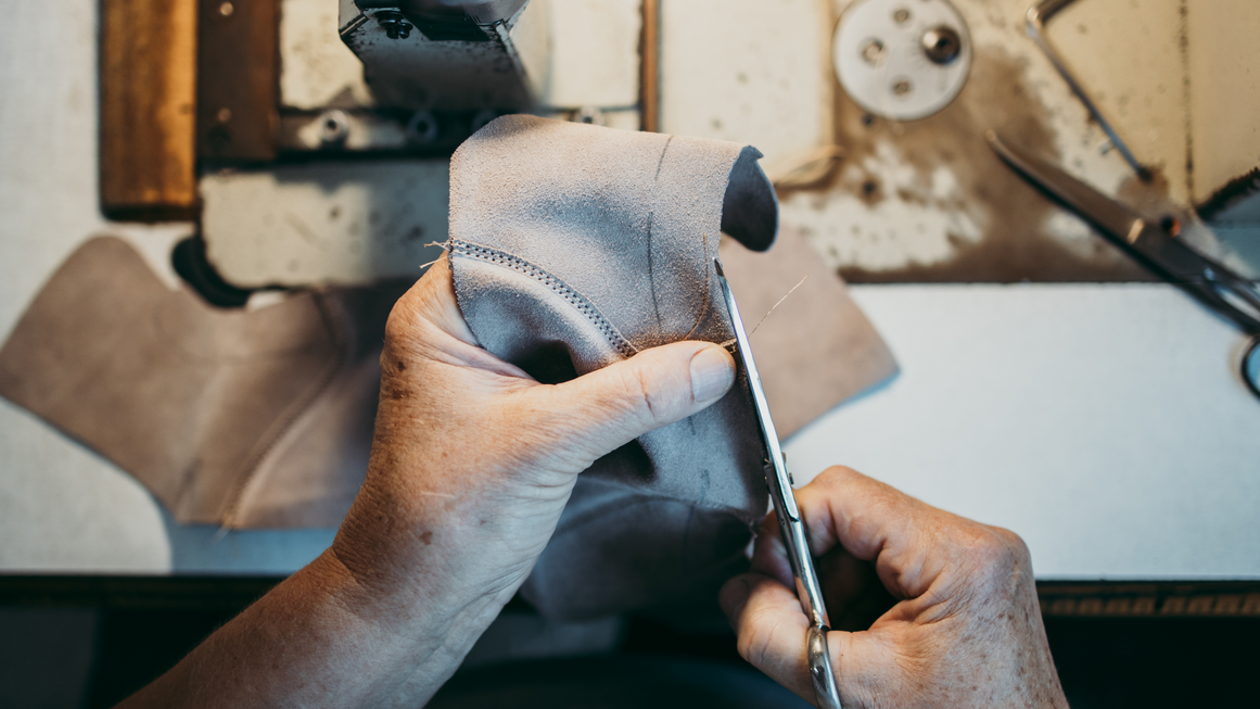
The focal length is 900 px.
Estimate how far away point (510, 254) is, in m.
0.325
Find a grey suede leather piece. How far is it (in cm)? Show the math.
Pixel: (609, 301)
Edges: (580, 125), (677, 598)
Span in pixels = sqrt((677 - 580)^2 + (598 - 125)^2) = 483 px
True span: about 18.1 cm
Depth = focal length * true span / span in pixels = 900 * 18.1 / 483 = 33.7 cm
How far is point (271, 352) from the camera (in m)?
0.462
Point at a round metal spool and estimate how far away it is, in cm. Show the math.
Pixel: (901, 53)
Edges: (834, 35), (969, 70)
Span in pixels = sqrt((969 - 834)^2 + (70 - 35)^2) = 139 px
True span: about 7.1 cm
Depth = focal length * true span / span in pixels = 900 * 7.1 / 139 = 46.0 cm
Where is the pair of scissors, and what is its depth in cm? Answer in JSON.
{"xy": [790, 528], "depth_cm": 32.9}
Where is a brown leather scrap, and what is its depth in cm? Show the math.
Pixel: (204, 388)
Edges: (12, 332), (370, 437)
Span in pixels = sqrt((370 - 12)^2 + (437 - 332)^2) = 373 px
True span: about 19.3 cm
Depth = focal length * true span / span in pixels = 900 * 19.3 / 373 = 46.6 cm
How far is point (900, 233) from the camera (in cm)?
46.0
